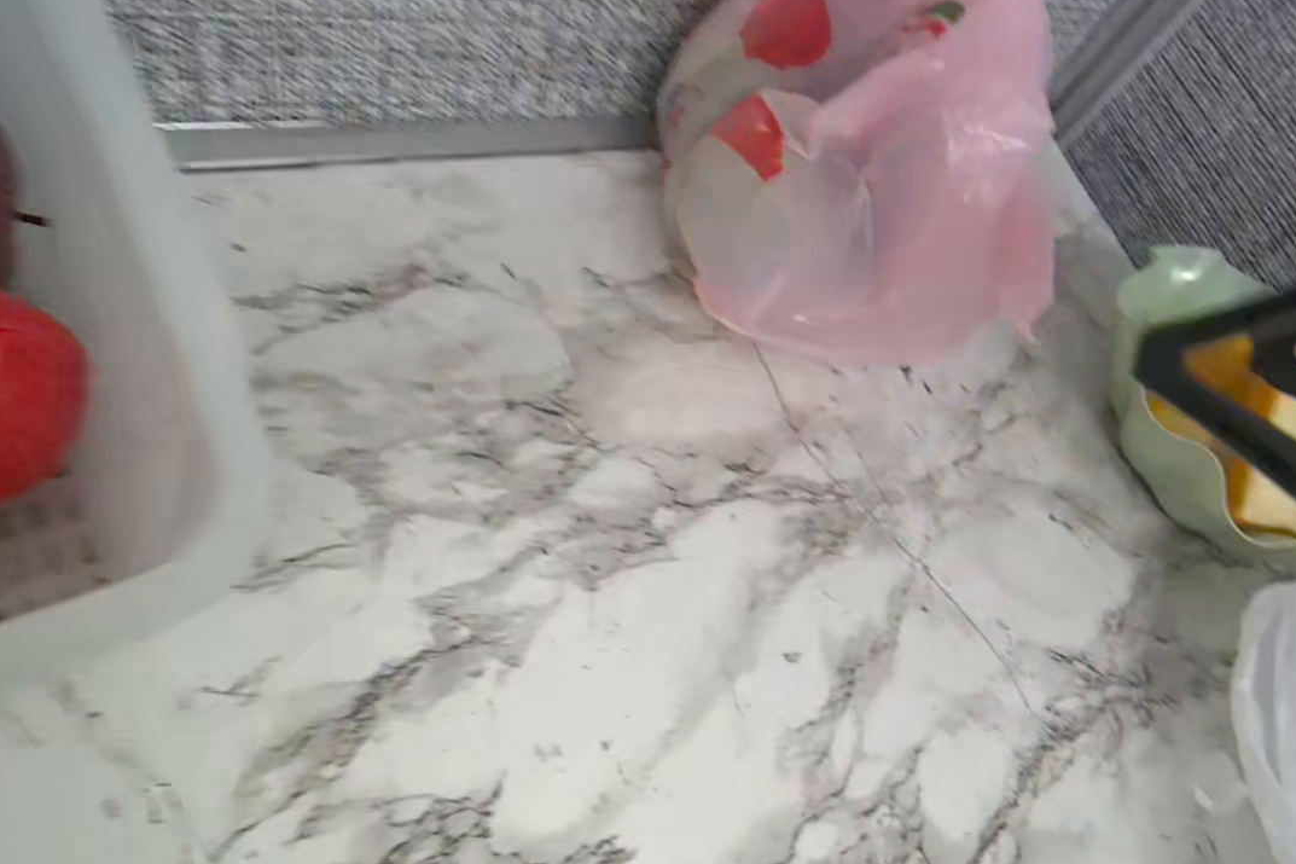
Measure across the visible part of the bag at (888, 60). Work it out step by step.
Real size ≈ 17.9 cm
Edges: (693, 31), (1045, 84)
Size in pixels = √((1045 - 693)² + (84 - 31)²) = 356 px
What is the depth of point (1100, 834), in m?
0.40
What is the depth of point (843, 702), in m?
0.37
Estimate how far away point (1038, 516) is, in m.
0.47
